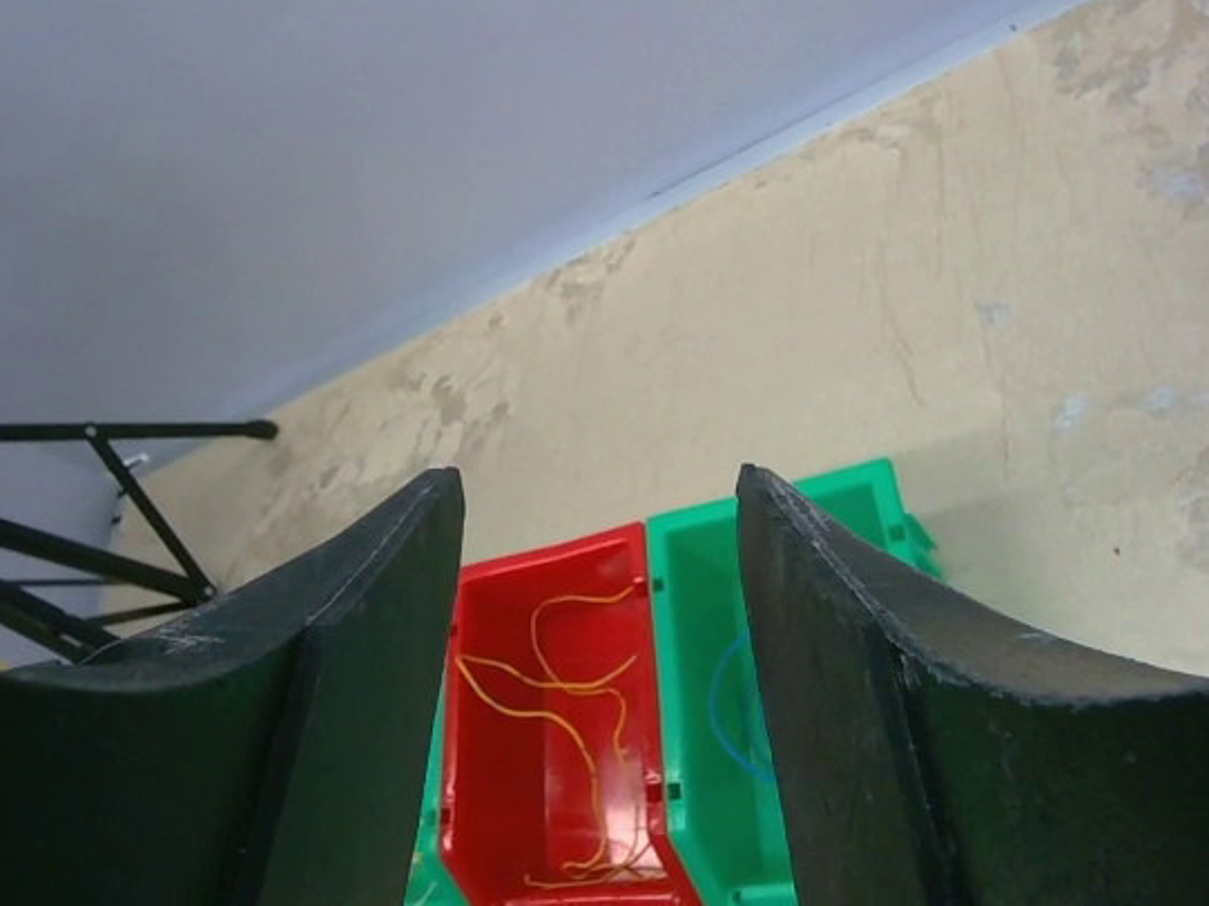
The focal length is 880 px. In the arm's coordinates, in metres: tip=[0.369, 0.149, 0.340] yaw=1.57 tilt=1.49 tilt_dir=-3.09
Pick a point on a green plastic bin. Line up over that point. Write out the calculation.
Green plastic bin: pixel (726, 815)
Spot straight below the gripper: (1004, 779)
Offset right in the picture ≈ -0.112 m
Offset up in the picture ≈ -0.010 m
Picture right, in the arm's axes = (cos(yaw), sin(yaw)) = (cos(1.57), sin(1.57)) = (0.001, 1.000)
Picture up, in the arm's axes = (-sin(yaw), cos(yaw)) = (-1.000, 0.001)
Move = offset right × picture right + offset up × picture up = -0.112 × (0.001, 1.000) + (-0.010) × (-1.000, 0.001) = (0.010, -0.112) m
New position = tip + move = (0.369, 0.149) + (0.010, -0.112) = (0.379, 0.037) m
Length of the move = √(0.010² + (-0.112)²) = 0.112 m
Lined up to begin with (within 0.02 m)? 0.112 ≥ 0.02, so no
